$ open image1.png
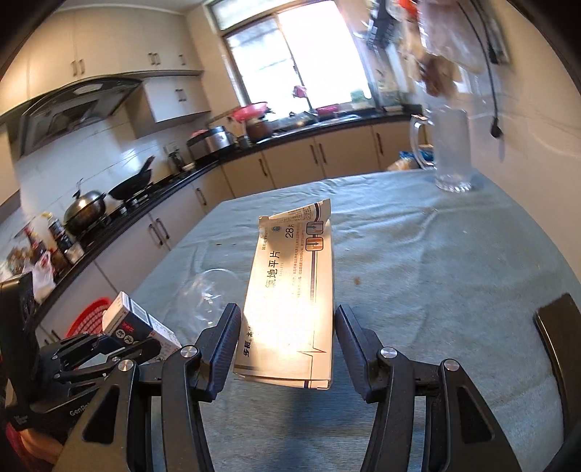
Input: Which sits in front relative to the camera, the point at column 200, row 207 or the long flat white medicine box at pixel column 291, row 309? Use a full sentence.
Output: Between the point at column 200, row 207 and the long flat white medicine box at pixel column 291, row 309, the one more in the foreground is the long flat white medicine box at pixel column 291, row 309.
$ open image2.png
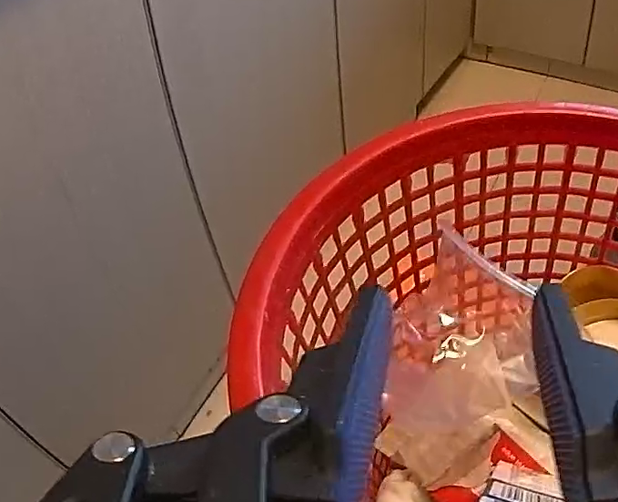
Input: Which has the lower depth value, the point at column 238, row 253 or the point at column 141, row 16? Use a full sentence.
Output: Comparing the point at column 238, row 253 and the point at column 141, row 16, the smaller distance from the camera belongs to the point at column 141, row 16.
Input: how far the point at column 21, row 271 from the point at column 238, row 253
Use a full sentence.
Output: A straight line from the point at column 21, row 271 to the point at column 238, row 253 would be 0.41 metres long.
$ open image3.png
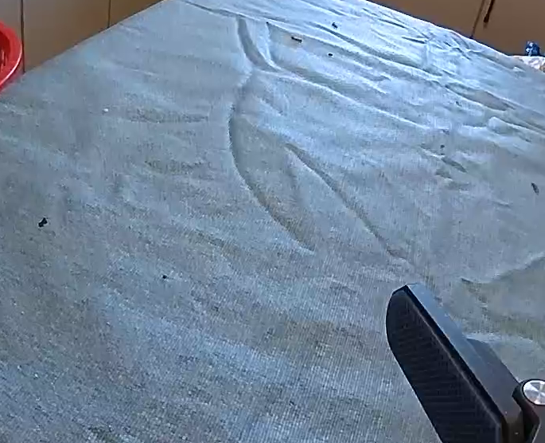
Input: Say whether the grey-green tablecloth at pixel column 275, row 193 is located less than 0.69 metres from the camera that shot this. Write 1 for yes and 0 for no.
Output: 1
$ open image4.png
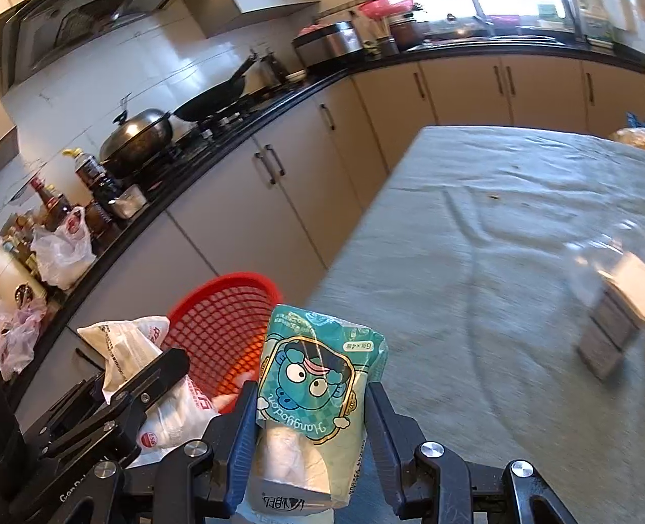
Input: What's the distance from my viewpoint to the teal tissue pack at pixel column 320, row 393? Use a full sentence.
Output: From where the picture was taken, the teal tissue pack at pixel column 320, row 393 is about 0.10 metres away.
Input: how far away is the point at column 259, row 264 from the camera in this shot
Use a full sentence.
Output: The point at column 259, row 264 lies at roughly 1.01 metres from the camera.
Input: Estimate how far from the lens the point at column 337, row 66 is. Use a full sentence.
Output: The estimated depth of the point at column 337, row 66 from the camera is 1.32 metres.
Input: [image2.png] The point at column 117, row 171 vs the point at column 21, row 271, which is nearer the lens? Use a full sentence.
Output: Out of the point at column 117, row 171 and the point at column 21, row 271, closest to the camera is the point at column 21, row 271.
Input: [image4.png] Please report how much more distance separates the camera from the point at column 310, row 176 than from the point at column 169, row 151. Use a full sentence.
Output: Seen from the camera, the point at column 310, row 176 lies further off than the point at column 169, row 151 by about 0.28 metres.
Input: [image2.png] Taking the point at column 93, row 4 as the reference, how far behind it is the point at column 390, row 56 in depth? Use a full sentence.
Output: Taking the point at column 93, row 4 as the reference, the point at column 390, row 56 is farther away by 0.64 metres.
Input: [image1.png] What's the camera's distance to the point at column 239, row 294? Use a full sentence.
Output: From the lens, the point at column 239, row 294 is about 0.26 metres away.
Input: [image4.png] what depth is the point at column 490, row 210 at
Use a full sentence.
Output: The estimated depth of the point at column 490, row 210 from the camera is 0.29 metres.
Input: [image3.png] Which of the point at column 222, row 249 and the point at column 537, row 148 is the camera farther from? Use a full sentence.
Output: Of the point at column 222, row 249 and the point at column 537, row 148, the camera is farther from the point at column 537, row 148.
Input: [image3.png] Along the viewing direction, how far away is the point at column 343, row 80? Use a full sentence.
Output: Seen from the camera, the point at column 343, row 80 lies at a depth of 0.41 metres.
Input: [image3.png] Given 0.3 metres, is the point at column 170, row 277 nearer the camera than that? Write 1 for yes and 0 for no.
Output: 1
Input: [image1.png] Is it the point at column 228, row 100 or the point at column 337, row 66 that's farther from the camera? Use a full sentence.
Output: Out of the point at column 228, row 100 and the point at column 337, row 66, the one further from the camera is the point at column 228, row 100.
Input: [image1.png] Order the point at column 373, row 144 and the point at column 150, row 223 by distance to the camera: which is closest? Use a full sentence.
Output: Depth-wise, of the point at column 373, row 144 and the point at column 150, row 223, the nearer is the point at column 150, row 223.
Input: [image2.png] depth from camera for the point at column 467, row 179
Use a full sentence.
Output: The camera sees the point at column 467, row 179 at a depth of 0.22 metres.
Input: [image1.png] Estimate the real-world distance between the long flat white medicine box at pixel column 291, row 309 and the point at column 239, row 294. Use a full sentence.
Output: The actual distance between the long flat white medicine box at pixel column 291, row 309 and the point at column 239, row 294 is close to 0.16 metres.
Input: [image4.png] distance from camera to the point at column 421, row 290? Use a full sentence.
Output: The distance from the camera to the point at column 421, row 290 comes out to 0.25 metres.
